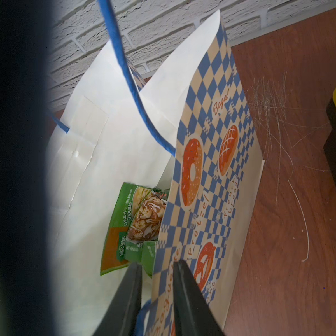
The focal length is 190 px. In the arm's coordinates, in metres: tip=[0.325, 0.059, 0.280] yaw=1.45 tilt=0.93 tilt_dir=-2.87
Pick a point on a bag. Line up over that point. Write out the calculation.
Bag: pixel (132, 221)
Spot straight below the gripper: (219, 256)
Error right in the picture ≈ -0.134 m
Error up in the picture ≈ 0.044 m
Picture right, in the arm's axes = (cos(yaw), sin(yaw)) = (cos(1.45), sin(1.45)) = (0.121, 0.993)
Picture up, in the arm's axes = (-sin(yaw), cos(yaw)) = (-0.993, 0.121)
Move = error right × picture right + error up × picture up = -0.134 × (0.121, 0.993) + 0.044 × (-0.993, 0.121) = (-0.060, -0.128) m
Target = tip + move = (0.325, 0.059) + (-0.060, -0.128) = (0.265, -0.069) m
Length of the move = √((-0.060)² + (-0.128)²) = 0.141 m
Lined up before moving (within 0.02 m)? 0.141 ≥ 0.02, so no
